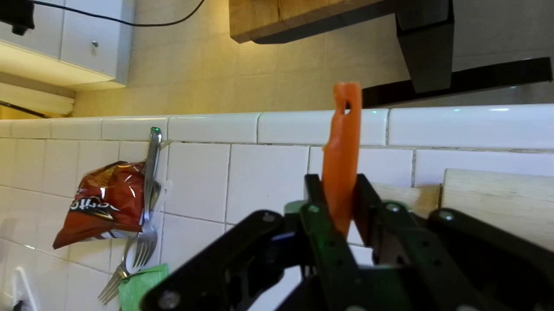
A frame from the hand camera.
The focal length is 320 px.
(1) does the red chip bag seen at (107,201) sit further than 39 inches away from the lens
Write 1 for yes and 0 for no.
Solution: 0
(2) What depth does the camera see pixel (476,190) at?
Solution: The depth of pixel (476,190) is 9.4 inches.
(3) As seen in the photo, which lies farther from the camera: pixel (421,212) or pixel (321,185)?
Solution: As for pixel (421,212) and pixel (321,185), the farther away is pixel (421,212).
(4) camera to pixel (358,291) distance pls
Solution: From where the picture was taken, pixel (358,291) is about 3.0 inches away.
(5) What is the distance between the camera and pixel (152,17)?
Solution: The z-distance from the camera to pixel (152,17) is 83.2 inches.
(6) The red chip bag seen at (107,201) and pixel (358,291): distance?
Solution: Between the red chip bag seen at (107,201) and pixel (358,291), the distance is 18.7 inches.
